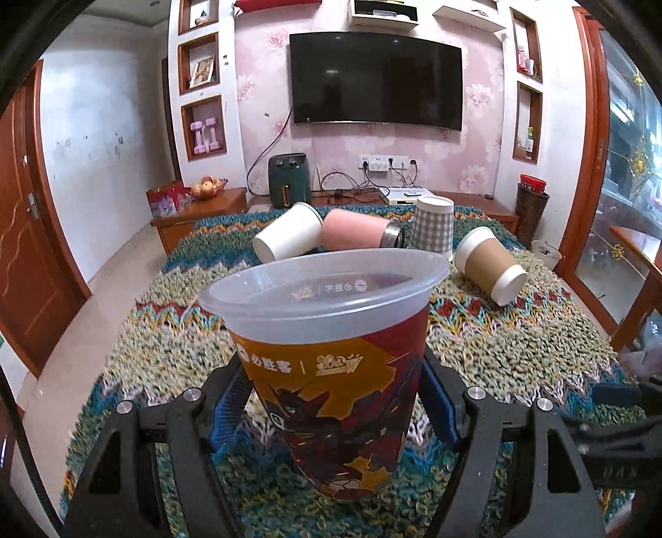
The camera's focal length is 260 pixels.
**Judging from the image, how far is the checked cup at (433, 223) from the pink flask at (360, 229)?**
approximately 9.8 cm

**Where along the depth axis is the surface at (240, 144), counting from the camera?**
approximately 130.1 cm

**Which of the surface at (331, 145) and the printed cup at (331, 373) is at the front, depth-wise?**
the printed cup at (331, 373)

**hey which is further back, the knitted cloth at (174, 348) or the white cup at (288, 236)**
the white cup

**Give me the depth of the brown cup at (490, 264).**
approximately 24.9 cm

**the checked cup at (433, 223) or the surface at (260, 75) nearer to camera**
the checked cup at (433, 223)

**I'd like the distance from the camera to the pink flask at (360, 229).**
approximately 31.6 cm

